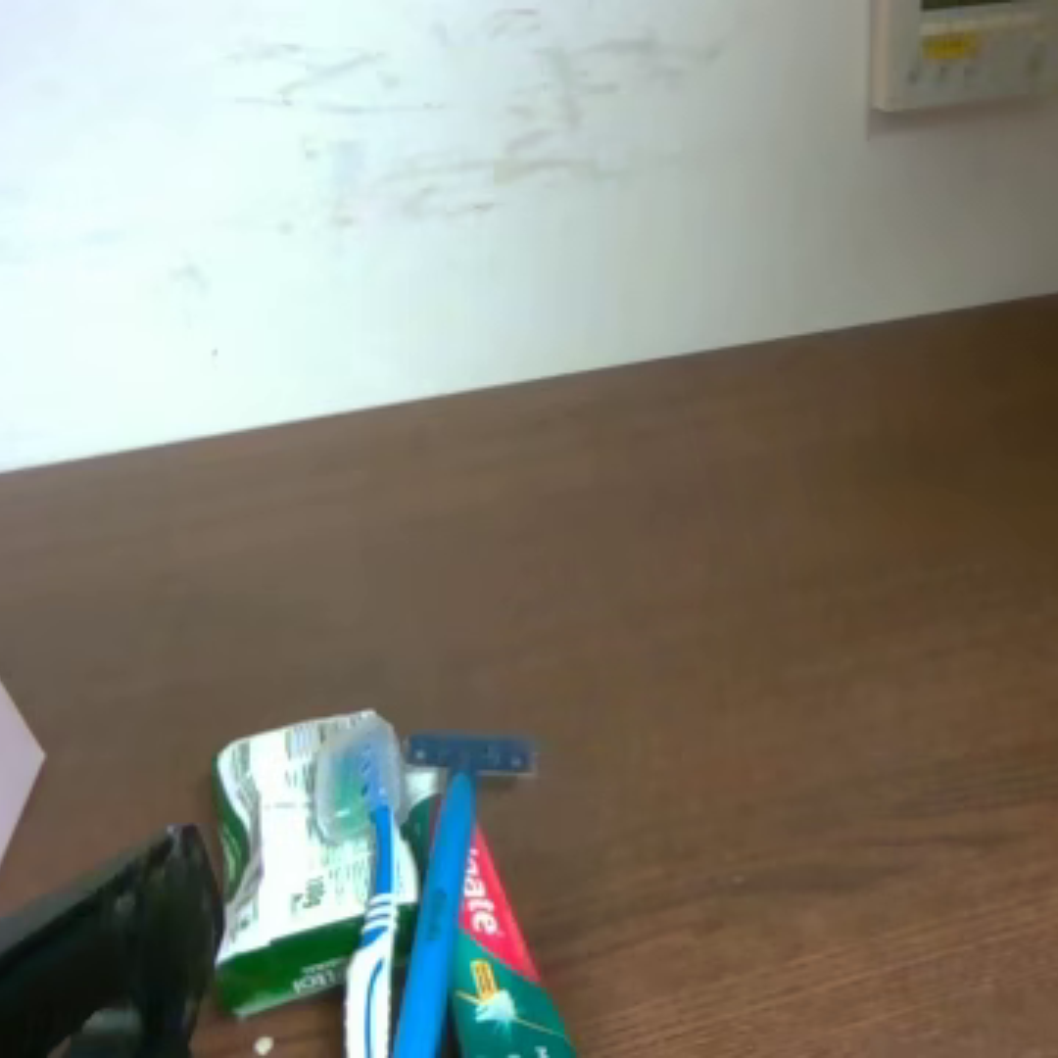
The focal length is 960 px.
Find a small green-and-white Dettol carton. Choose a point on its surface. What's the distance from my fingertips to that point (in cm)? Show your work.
Where the fingertips would meet: pixel (671, 876), depth: about 9.5 cm
Small green-and-white Dettol carton: pixel (292, 877), depth: about 26.7 cm
Ahead = object depth - fingertip depth = 26.7 - 9.5 = 17.2 cm
Right of the fingertips: about -10.7 cm
Down from the fingertips: about 6.4 cm
Straight-line distance = sqrt(ahead^2 + right^2 + down^2) = sqrt(17.2^2 + (-10.7)^2 + 6.4^2) = 21.2 cm
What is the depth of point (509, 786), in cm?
33.1
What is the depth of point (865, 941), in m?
0.27
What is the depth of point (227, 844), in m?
0.29
